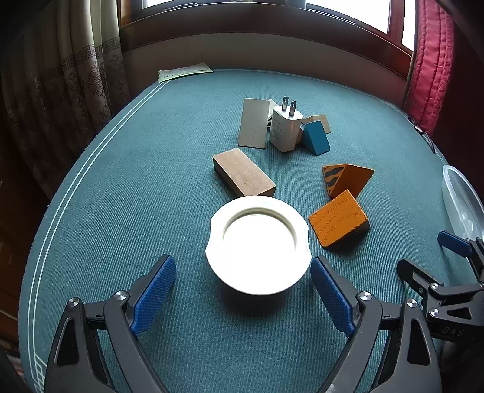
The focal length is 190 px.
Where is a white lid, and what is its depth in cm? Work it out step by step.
Position in the image: (257, 251)
Edges: (209, 236), (310, 254)
Size in the image = sqrt((310 - 209)^2 + (254 - 236)^2) = 103 px
Physical size: about 6.2 cm
Distance = focal length * physical size / size in the image = 190 * 6.2 / 103 = 11.4 cm
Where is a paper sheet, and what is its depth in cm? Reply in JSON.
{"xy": [200, 68], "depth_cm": 41.3}
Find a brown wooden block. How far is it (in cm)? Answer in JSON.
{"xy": [237, 169], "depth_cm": 15.8}
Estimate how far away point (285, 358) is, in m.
0.085
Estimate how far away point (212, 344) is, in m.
0.090
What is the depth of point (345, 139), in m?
0.225
